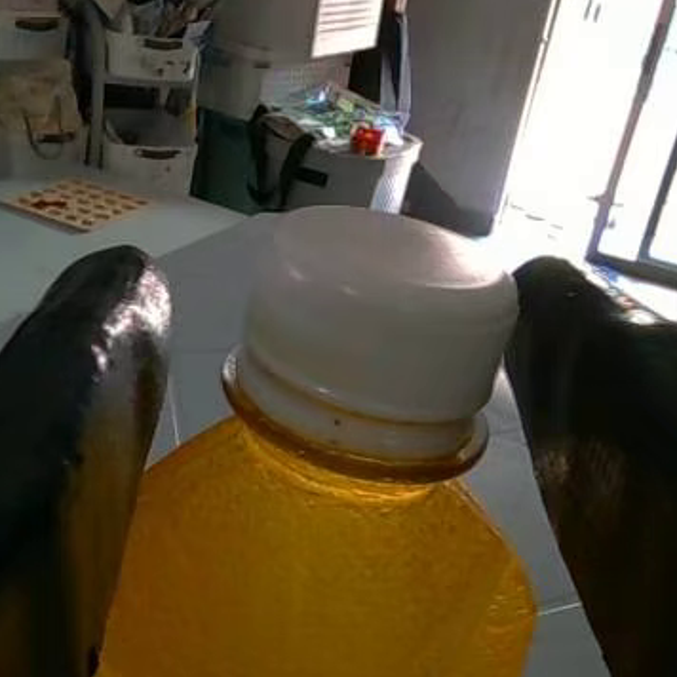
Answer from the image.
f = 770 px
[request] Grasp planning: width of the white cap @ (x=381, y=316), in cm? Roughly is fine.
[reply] 3 centimeters
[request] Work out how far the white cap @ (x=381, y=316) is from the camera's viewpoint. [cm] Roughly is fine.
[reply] 8 centimeters
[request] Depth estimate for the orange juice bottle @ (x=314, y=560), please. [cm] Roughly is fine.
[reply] 9 centimeters
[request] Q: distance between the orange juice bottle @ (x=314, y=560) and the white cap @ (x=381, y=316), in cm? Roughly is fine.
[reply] 3 centimeters
